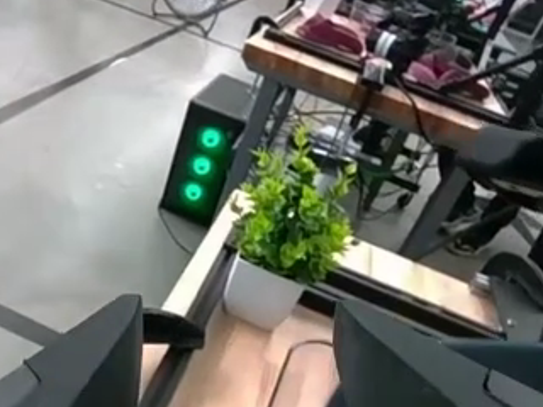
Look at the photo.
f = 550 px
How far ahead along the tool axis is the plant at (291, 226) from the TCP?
344 mm ahead.
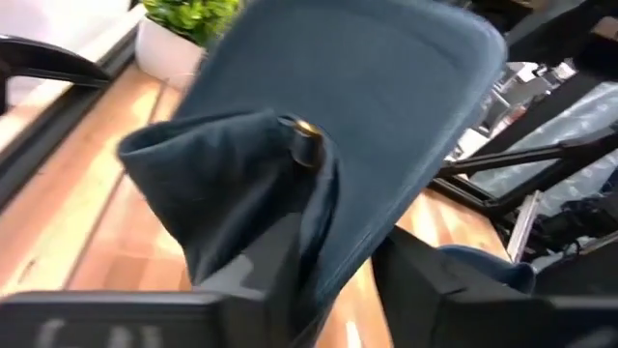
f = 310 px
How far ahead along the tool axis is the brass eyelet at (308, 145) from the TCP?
14 mm ahead.
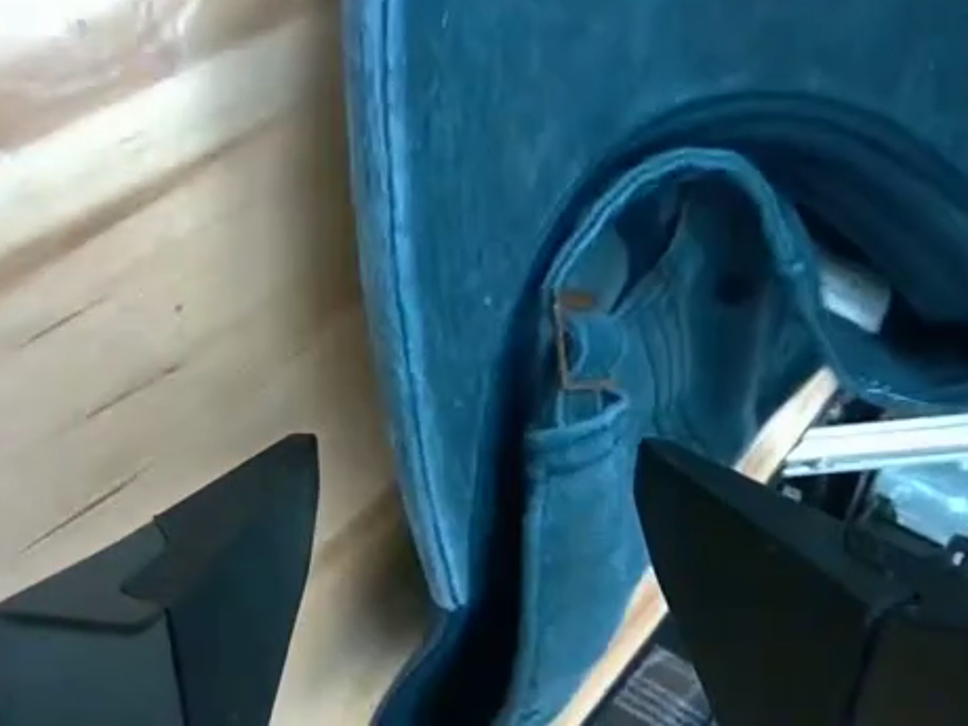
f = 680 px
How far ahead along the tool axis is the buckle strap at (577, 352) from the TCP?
21 mm ahead.
